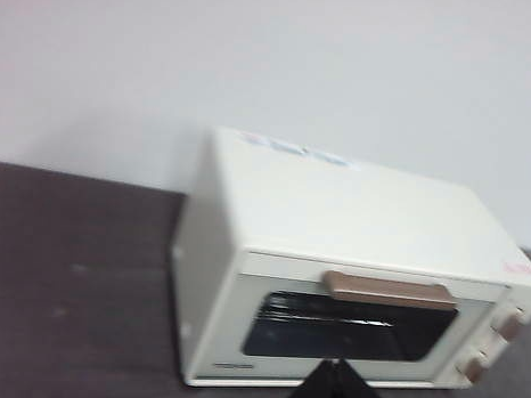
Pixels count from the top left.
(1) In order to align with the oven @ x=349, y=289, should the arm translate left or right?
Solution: For the oven @ x=349, y=289, it's right.
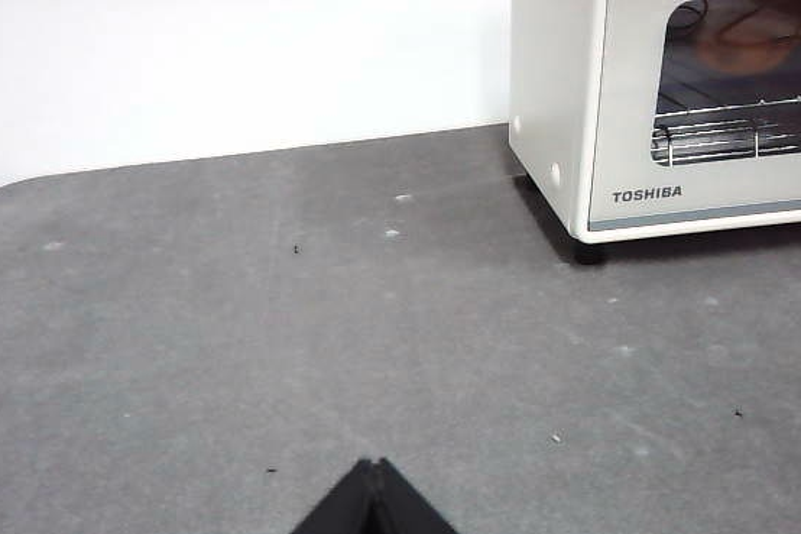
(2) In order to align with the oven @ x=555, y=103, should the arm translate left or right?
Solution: For the oven @ x=555, y=103, it's right.
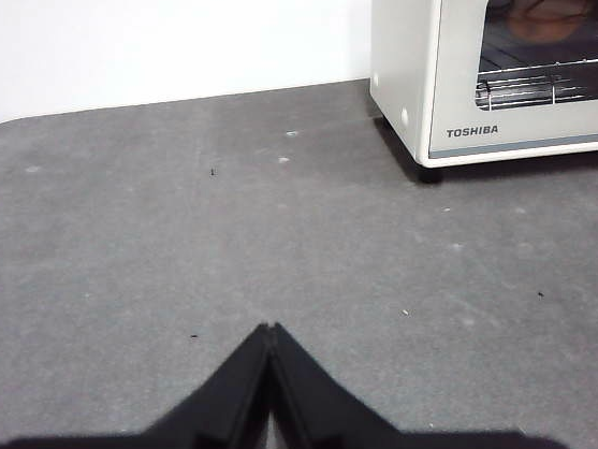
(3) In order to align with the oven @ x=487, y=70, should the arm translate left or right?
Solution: For the oven @ x=487, y=70, it's right.
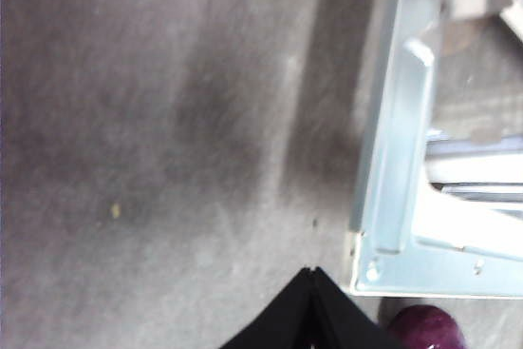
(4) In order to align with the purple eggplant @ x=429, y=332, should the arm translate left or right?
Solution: For the purple eggplant @ x=429, y=332, it's right.
